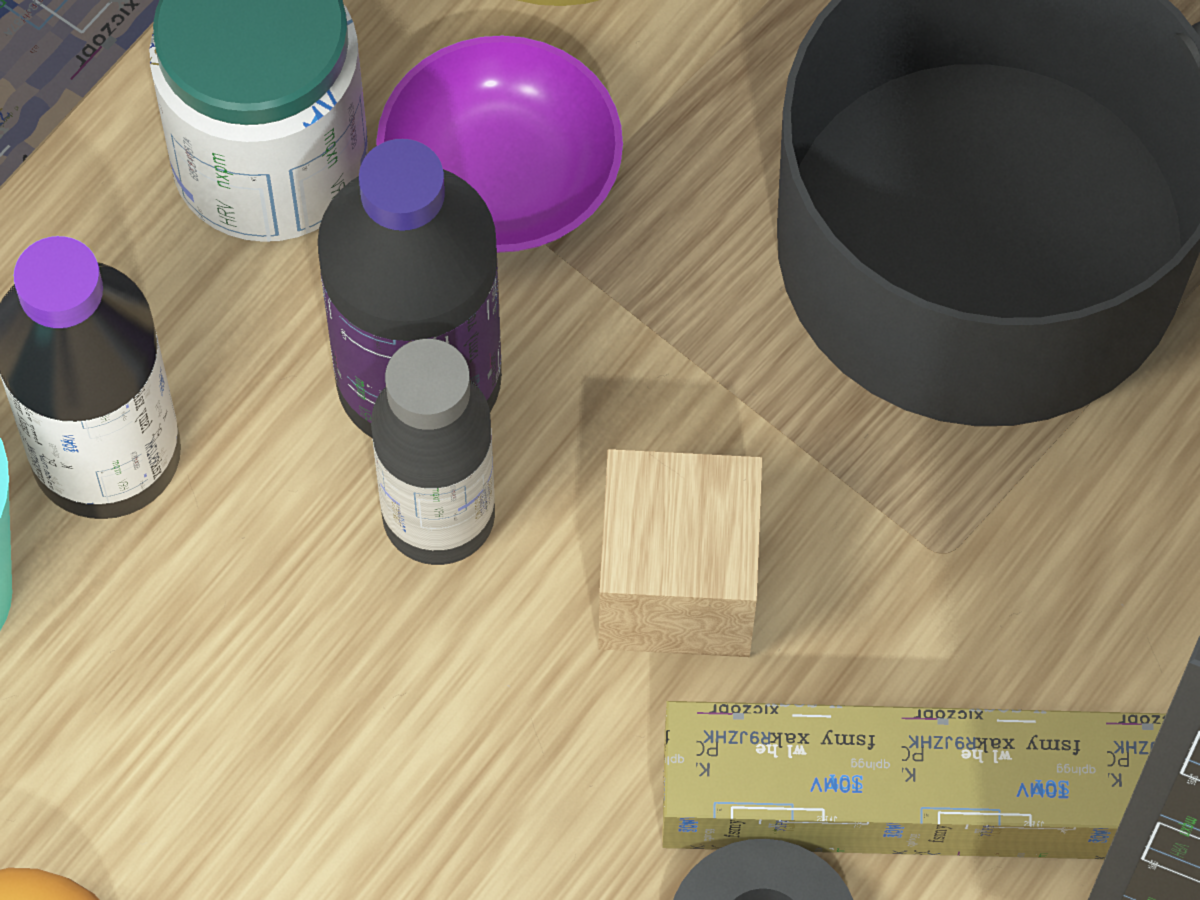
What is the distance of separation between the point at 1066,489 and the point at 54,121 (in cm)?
113.1

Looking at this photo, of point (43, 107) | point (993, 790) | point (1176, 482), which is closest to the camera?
point (993, 790)

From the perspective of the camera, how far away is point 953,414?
1.442 meters

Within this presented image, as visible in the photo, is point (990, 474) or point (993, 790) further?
point (990, 474)

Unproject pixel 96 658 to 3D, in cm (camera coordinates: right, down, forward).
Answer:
(-19.2, 7.9, 140.7)

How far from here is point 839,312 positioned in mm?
1416

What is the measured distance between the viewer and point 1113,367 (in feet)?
4.692

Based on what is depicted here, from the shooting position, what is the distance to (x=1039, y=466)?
1.443m

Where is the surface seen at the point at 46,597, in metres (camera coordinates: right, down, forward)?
(-0.213, 0.057, 1.417)

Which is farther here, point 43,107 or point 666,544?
point 43,107

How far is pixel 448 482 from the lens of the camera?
135.4 centimetres

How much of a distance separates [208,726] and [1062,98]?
0.432 m

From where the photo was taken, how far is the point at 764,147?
4.921 ft

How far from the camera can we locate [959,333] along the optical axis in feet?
4.507

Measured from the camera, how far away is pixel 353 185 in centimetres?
134.9

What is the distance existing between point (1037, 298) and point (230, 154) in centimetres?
32.5

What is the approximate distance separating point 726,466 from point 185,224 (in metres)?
0.257

